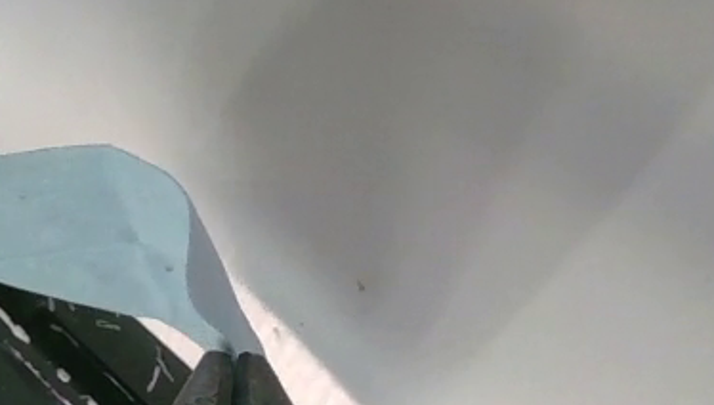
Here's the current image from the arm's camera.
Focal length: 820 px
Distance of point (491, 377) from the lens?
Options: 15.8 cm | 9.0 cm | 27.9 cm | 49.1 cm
27.9 cm
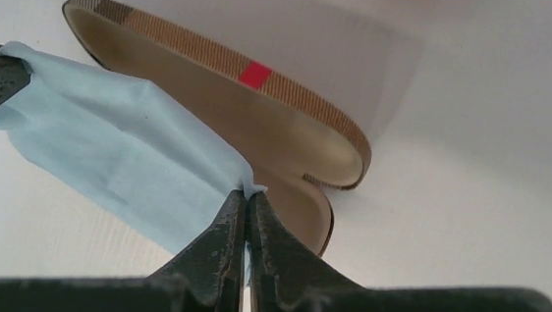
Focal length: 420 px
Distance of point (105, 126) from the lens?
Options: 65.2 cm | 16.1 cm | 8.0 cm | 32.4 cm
16.1 cm
